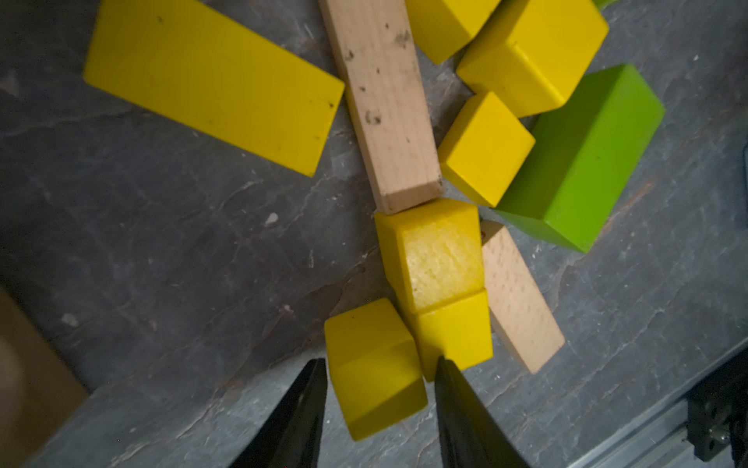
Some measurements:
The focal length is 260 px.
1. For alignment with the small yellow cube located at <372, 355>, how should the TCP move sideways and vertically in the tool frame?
Left by 0.1in, up by 0.5in.
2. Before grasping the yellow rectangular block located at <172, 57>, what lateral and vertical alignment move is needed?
Left by 2.2in, up by 3.7in.
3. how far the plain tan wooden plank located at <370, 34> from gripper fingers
Around 4.2in.
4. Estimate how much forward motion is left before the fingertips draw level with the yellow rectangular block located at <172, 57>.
Around 0.8in.
